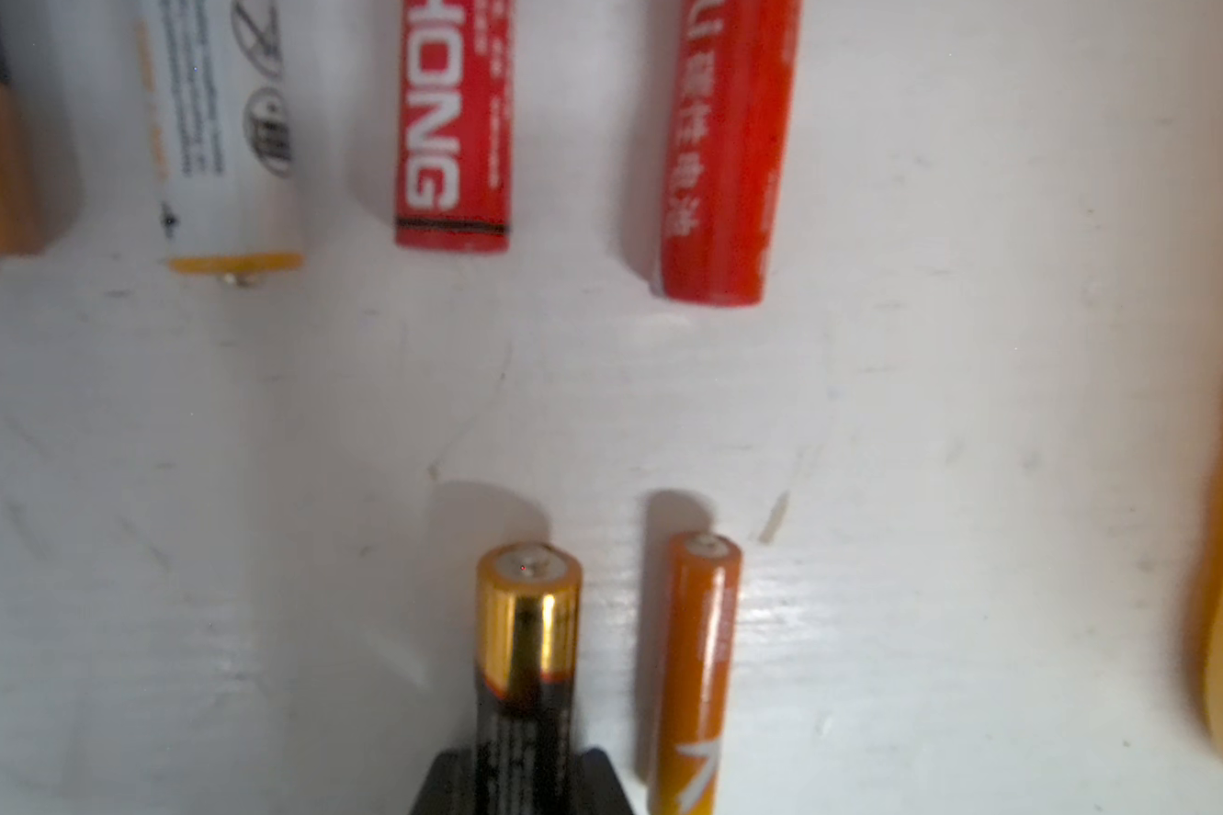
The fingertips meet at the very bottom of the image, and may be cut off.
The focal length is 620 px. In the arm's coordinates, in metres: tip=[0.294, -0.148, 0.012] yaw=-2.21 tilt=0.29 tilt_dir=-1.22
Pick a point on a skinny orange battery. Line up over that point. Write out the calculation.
Skinny orange battery: pixel (701, 556)
Going straight down, the gripper lands at: (526, 775)
Offset right in the image ≈ 0.024 m
Offset up in the image ≈ 0.035 m
Image right, in the arm's axes = (cos(yaw), sin(yaw)) = (cos(-2.21), sin(-2.21)) = (-0.597, -0.803)
Image up, in the arm's axes = (-sin(yaw), cos(yaw)) = (0.803, -0.597)
Move = offset right * image right + offset up * image up = 0.024 * (-0.597, -0.803) + 0.035 * (0.803, -0.597) = (0.014, -0.040) m
New position = tip + move = (0.294, -0.148) + (0.014, -0.040) = (0.308, -0.188) m
Distance to move = sqrt(0.014^2 + (-0.040)^2) = 0.042 m
Lined up to begin with (within 0.02 m)? 0.042 >= 0.02, so no
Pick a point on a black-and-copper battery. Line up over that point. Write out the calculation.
Black-and-copper battery: pixel (529, 579)
Going straight down, the gripper lands at: (526, 775)
Offset right in the image ≈ -0.001 m
Offset up in the image ≈ 0.035 m
Image right, in the arm's axes = (cos(yaw), sin(yaw)) = (cos(-2.21), sin(-2.21)) = (-0.597, -0.803)
Image up, in the arm's axes = (-sin(yaw), cos(yaw)) = (0.803, -0.597)
Move = offset right * image right + offset up * image up = -0.001 * (-0.597, -0.803) + 0.035 * (0.803, -0.597) = (0.029, -0.020) m
New position = tip + move = (0.294, -0.148) + (0.029, -0.020) = (0.323, -0.168) m
Distance to move = sqrt(0.029^2 + (-0.020)^2) = 0.035 m
Lined up to begin with (within 0.02 m)? 0.035 >= 0.02, so no
